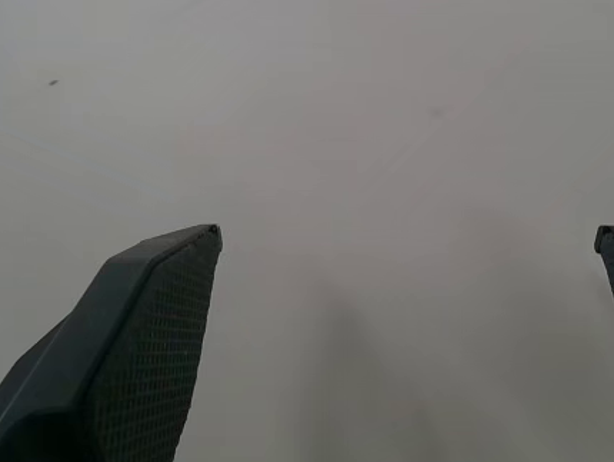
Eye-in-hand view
Tell me the distance from the viewpoint to the point at <419, 371>. Use a full sentence. The image puts the point at <419, 371> at a depth of 11.1 cm.
need distance the point at <199, 7> to the point at <347, 446>
Use a full sentence. A string stretched from the point at <199, 7> to the point at <347, 446> would measure 27.9 cm.
Tell me whether the point at <109, 335> is closer to the camera than the point at <319, 404>. Yes.
Which is nearest the camera out of the point at <199, 7> and the point at <347, 446>? Use a full sentence. Between the point at <347, 446> and the point at <199, 7>, the nearer to the camera turns out to be the point at <347, 446>.
